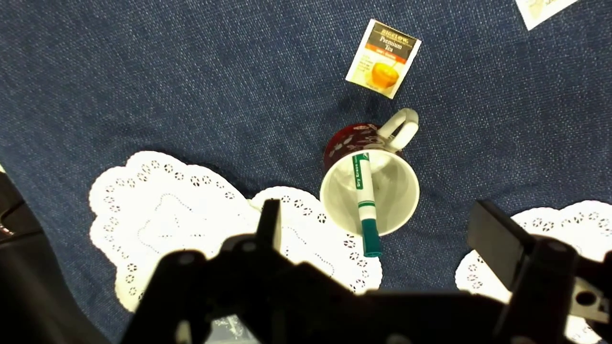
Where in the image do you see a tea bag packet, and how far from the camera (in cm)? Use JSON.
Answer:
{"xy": [384, 59], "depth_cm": 36.4}

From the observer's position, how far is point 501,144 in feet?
1.30

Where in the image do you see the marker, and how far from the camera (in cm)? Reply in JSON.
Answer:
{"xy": [366, 198], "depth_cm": 35.8}

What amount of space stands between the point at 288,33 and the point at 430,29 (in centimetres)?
14.4

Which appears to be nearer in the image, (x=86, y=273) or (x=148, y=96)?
(x=148, y=96)

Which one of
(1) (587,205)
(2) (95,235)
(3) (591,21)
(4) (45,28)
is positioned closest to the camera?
(3) (591,21)

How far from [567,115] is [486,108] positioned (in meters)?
0.09

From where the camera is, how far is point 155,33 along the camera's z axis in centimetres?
36.9

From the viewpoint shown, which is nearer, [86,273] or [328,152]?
[328,152]

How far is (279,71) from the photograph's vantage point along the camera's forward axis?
14.91 inches

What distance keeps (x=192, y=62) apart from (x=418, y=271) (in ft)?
1.26

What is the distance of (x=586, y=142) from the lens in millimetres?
391

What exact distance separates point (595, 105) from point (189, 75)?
1.434ft

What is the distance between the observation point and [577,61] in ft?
1.17

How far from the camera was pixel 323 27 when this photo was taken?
358mm

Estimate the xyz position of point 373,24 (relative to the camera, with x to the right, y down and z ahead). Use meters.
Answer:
(0.065, -0.149, 0.353)

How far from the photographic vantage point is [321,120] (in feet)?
1.31

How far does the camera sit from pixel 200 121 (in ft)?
1.33

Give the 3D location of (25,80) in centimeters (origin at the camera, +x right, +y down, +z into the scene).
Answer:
(-31.9, -10.5, 39.5)
